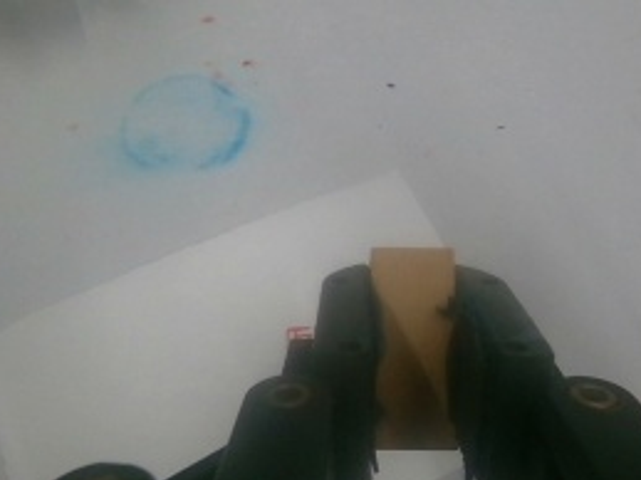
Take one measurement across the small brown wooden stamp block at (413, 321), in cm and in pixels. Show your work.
Physical span ~ 3.6 cm
Edge pixels: (413, 248), (413, 449)
Span in pixels = 449 - 248 = 201 px
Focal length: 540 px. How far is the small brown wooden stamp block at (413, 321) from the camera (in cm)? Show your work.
Depth = focal length * physical span / span in pixels = 540 * 3.6 / 201 = 9.7 cm
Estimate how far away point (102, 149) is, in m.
0.198
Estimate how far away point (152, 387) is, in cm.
16.5
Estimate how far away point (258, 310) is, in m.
0.174
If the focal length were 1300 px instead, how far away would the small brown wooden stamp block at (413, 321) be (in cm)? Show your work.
Depth = focal length * physical span / span in pixels = 1300 * 3.6 / 201 = 23.3 cm
